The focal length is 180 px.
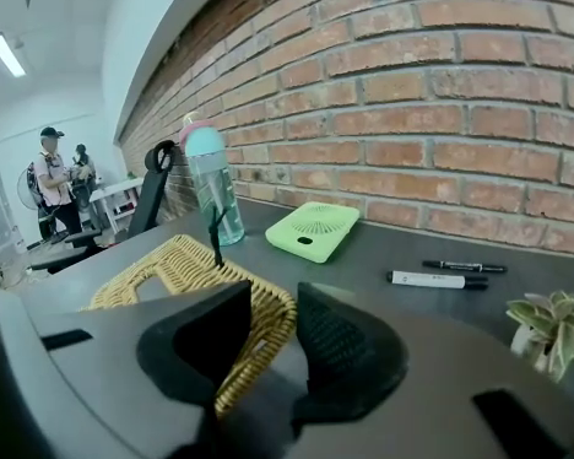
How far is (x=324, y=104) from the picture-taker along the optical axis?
0.322 m

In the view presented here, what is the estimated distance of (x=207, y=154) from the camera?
294mm

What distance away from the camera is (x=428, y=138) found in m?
0.247

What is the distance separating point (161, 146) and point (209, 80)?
427 millimetres

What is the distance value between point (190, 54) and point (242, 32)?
0.325m

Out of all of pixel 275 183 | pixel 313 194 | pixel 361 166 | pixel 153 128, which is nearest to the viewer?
pixel 361 166

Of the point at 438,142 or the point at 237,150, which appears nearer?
the point at 438,142

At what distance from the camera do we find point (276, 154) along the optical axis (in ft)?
1.512

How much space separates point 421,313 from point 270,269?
8.89 inches

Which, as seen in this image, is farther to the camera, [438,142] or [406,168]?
[406,168]

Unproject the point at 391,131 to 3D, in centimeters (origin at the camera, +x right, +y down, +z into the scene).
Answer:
(19.1, -16.6, 27.8)

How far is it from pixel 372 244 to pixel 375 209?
0.283 ft

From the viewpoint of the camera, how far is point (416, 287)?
23.1cm

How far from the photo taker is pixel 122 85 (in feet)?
2.489

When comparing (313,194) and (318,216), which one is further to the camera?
(313,194)

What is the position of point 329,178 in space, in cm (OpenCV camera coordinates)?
(9.7, -11.3, 40.3)

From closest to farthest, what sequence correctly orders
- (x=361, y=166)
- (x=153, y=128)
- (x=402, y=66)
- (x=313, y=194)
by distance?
(x=402, y=66) < (x=361, y=166) < (x=313, y=194) < (x=153, y=128)

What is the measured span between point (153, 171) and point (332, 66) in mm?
938

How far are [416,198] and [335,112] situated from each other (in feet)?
0.754

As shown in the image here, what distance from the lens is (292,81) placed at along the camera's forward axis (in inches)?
13.05

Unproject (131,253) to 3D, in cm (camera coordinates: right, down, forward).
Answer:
(-38.4, 7.6, 38.5)

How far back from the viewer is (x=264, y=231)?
426 mm

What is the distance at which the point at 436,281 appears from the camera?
218 mm
